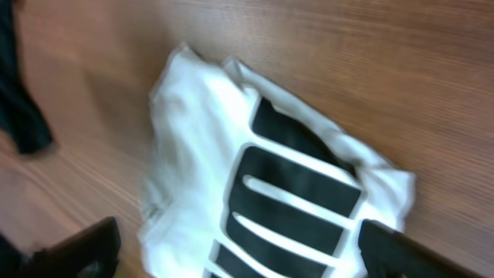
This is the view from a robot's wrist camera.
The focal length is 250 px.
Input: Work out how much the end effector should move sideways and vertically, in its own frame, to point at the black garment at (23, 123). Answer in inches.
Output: left: 13.2 and down: 2.5
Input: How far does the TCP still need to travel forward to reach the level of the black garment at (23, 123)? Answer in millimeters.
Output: 276
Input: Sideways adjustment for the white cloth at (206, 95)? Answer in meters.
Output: left: 0.036
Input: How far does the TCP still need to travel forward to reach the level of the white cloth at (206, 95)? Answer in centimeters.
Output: 15.3
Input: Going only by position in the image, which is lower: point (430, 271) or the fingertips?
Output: point (430, 271)
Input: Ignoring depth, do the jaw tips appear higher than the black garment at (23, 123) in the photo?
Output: no
